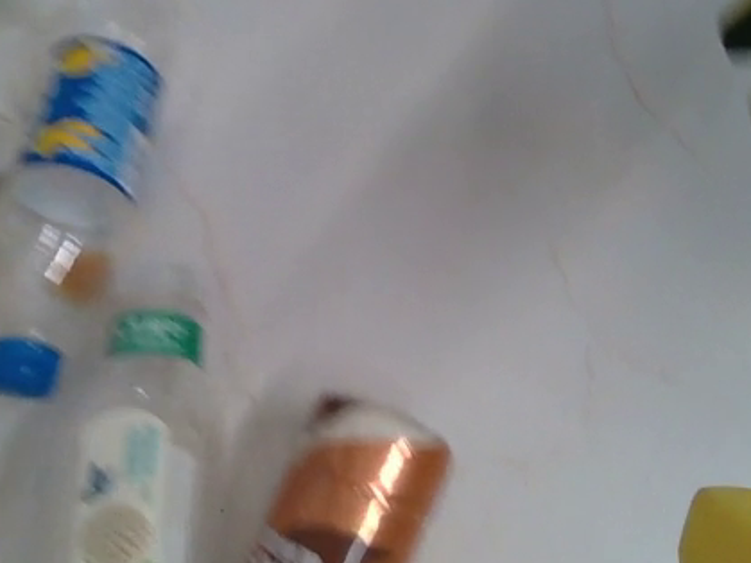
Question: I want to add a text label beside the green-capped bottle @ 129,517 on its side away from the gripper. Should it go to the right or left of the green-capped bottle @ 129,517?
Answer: Left.

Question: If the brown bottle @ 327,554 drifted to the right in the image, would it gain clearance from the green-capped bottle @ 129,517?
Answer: Yes.

